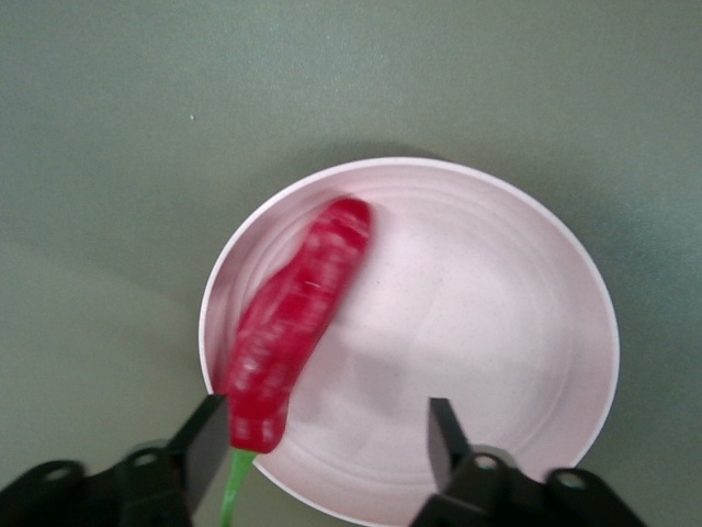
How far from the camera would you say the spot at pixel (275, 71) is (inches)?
It's roughly 7.8 inches from the lens.
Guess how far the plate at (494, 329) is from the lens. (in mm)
About 213 millimeters.
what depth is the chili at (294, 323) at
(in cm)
It's about 19.9 centimeters away.
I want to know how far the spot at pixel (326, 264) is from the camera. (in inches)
Roughly 7.6 inches.
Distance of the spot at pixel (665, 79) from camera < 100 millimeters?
no
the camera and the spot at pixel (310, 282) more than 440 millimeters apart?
no
